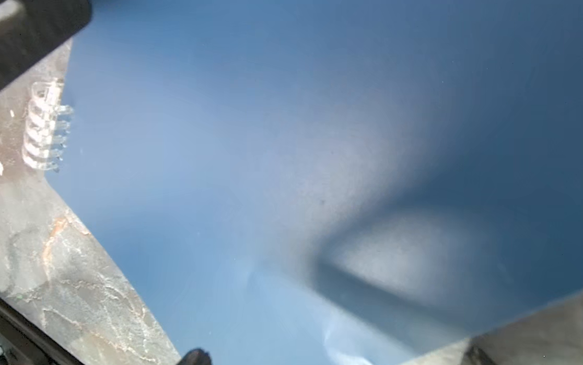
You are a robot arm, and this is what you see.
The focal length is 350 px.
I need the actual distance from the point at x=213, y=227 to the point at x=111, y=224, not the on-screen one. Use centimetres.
roughly 8 centimetres
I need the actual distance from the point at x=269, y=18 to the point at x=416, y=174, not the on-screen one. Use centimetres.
roughly 5 centimetres
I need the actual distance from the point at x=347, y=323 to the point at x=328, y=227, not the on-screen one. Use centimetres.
roughly 3 centimetres
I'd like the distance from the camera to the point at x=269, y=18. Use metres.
The camera is 0.09 metres from the point at x=269, y=18.
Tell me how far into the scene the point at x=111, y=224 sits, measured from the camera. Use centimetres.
About 18 centimetres.
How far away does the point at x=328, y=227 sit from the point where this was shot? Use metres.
The depth is 0.10 metres.
